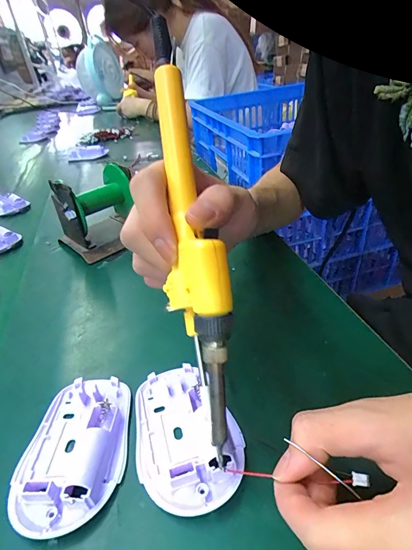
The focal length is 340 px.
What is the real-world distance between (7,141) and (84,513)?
164.1cm

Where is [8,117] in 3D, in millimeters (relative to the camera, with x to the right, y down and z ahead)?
(-925, -737, 1568)

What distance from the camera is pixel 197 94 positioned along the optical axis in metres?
0.918

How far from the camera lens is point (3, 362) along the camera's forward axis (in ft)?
0.951

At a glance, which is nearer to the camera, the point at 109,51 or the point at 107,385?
the point at 107,385

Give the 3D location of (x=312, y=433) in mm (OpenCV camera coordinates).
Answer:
(50, 75, 158)

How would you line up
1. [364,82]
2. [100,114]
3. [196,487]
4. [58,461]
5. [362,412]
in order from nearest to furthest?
[362,412], [196,487], [58,461], [364,82], [100,114]

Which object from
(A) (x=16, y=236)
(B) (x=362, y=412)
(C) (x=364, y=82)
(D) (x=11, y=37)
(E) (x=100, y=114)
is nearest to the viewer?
(B) (x=362, y=412)

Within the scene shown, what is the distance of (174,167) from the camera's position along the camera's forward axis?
192 millimetres

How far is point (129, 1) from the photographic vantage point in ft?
2.903

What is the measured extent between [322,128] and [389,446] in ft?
0.992

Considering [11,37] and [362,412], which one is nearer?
[362,412]

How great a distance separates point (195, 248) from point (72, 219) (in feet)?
0.830

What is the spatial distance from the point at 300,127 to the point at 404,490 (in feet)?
1.181

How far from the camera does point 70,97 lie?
1519 mm

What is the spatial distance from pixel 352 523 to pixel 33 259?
0.413 meters

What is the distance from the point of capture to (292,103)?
2.881 ft

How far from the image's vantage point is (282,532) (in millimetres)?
167

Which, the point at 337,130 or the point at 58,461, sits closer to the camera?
the point at 58,461

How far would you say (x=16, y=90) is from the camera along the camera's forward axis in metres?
1.623

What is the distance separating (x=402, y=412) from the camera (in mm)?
152

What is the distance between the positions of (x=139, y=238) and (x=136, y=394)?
11.3 centimetres

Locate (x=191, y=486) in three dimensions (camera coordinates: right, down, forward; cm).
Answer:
(-0.8, 11.4, 18.1)
